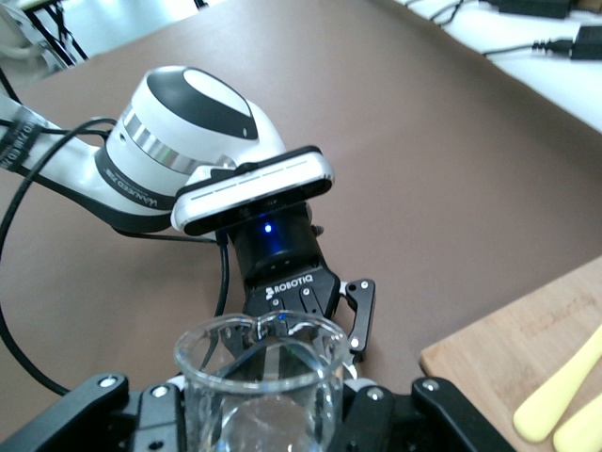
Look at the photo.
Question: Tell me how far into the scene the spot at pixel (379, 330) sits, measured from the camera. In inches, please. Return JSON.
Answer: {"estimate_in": 13.9}

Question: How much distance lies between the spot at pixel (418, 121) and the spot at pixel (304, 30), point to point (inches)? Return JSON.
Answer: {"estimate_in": 15.8}

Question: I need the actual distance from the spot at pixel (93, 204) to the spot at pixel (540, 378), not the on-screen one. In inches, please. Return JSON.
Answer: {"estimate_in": 14.0}

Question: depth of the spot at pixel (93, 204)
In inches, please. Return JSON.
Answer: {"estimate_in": 9.9}

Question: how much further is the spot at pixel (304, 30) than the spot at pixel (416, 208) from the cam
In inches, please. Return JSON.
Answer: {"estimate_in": 13.4}

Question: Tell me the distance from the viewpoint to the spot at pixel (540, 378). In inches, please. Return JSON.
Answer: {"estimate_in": 11.0}

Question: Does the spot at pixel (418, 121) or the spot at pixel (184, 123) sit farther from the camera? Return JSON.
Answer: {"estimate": "spot at pixel (418, 121)"}

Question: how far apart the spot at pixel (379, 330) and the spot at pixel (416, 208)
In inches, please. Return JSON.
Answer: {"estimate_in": 6.1}

